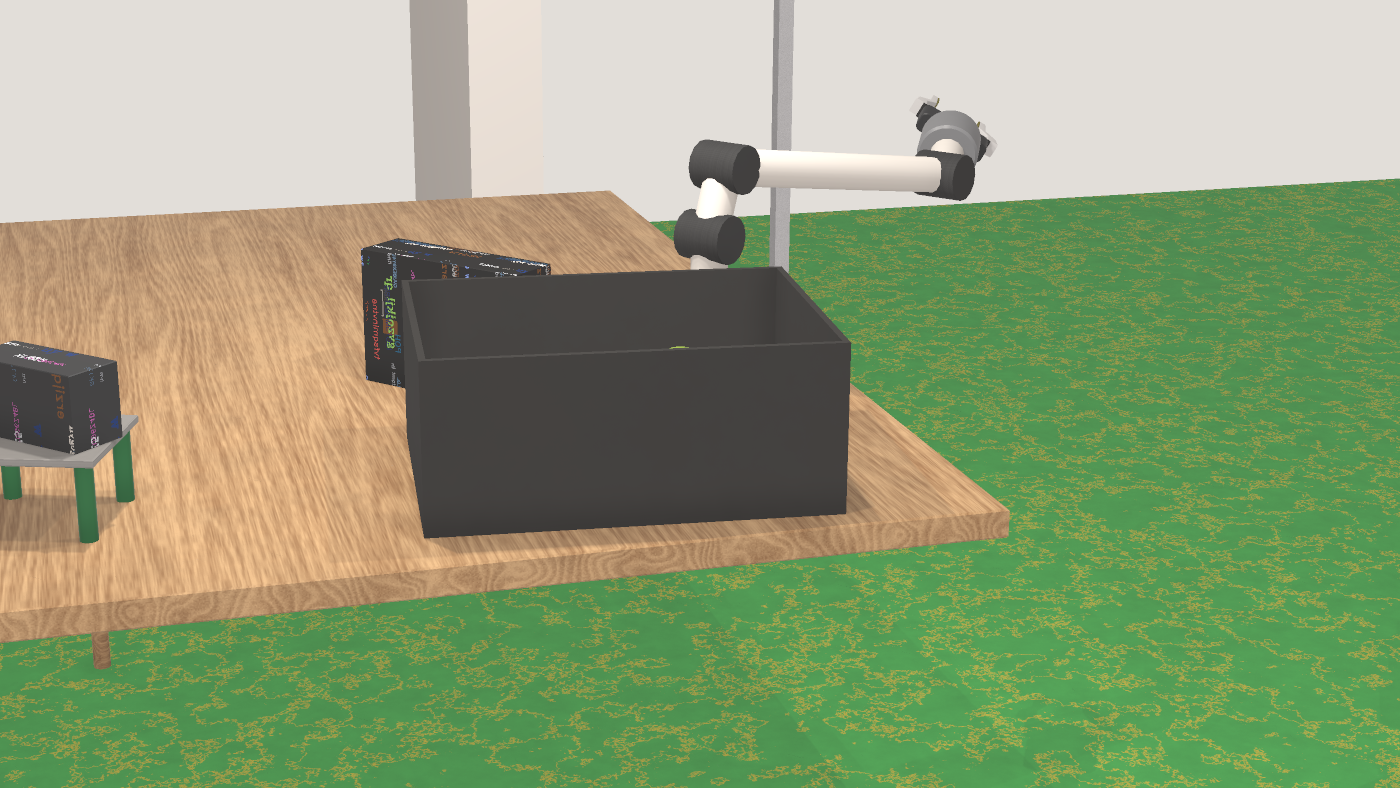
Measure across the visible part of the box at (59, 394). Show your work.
Real span ≈ 9.1 cm
Edges: (49, 448), (69, 351)
Span in the image = √((69 - 49)² + (448 - 351)²) = 99 px
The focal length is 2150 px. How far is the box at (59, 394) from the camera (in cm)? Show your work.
Depth = focal length · real span / span in the image = 2150 · 9.1 / 99 = 197.6 cm
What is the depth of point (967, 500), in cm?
208.4
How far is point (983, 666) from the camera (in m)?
3.63
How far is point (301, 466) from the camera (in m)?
2.16
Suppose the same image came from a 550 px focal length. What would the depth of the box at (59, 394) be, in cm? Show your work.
Depth = focal length · real span / span in the image = 550 · 9.1 / 99 = 50.6 cm
